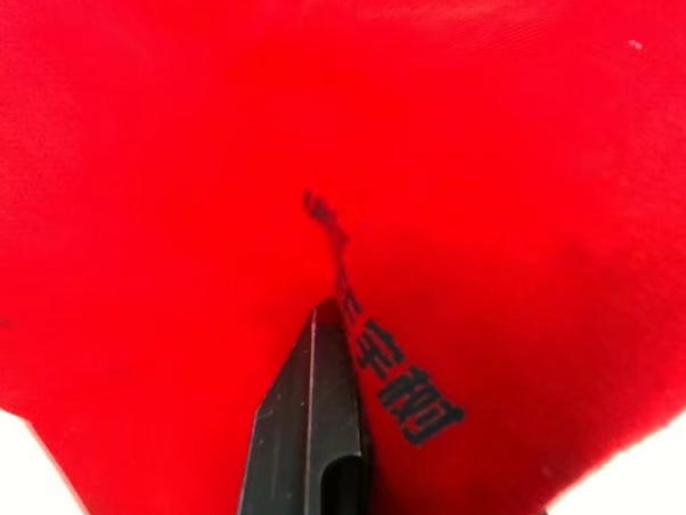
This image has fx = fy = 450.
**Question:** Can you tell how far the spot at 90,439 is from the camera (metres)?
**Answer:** Its depth is about 0.106 meters.

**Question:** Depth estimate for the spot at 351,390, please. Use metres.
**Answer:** Estimated at 0.063 meters.

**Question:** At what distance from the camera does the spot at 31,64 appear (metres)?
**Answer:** About 0.108 meters.

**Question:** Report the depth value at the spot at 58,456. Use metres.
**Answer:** The depth is 0.107 meters.

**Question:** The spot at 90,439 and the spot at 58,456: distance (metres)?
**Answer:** About 0.010 meters, straight-line.

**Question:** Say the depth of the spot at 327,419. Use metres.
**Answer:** Maybe 0.060 meters.

